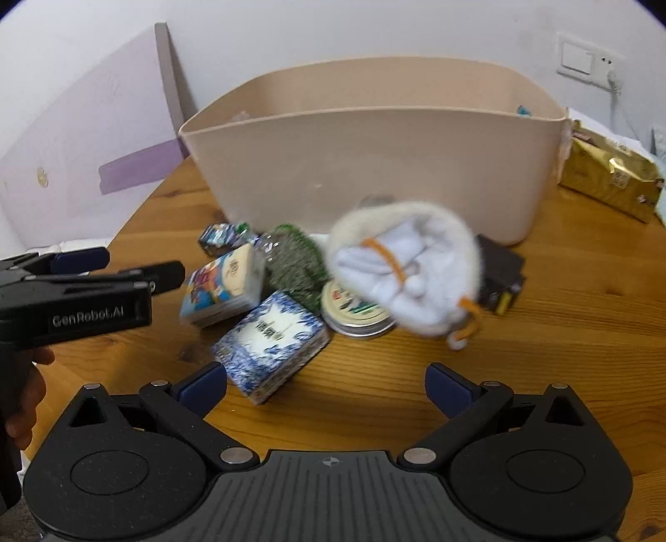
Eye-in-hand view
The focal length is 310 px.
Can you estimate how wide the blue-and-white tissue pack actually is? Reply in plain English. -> 6.4 centimetres wide.
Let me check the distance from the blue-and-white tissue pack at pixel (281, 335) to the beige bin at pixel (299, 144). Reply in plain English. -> Around 12.0 centimetres, point to point.
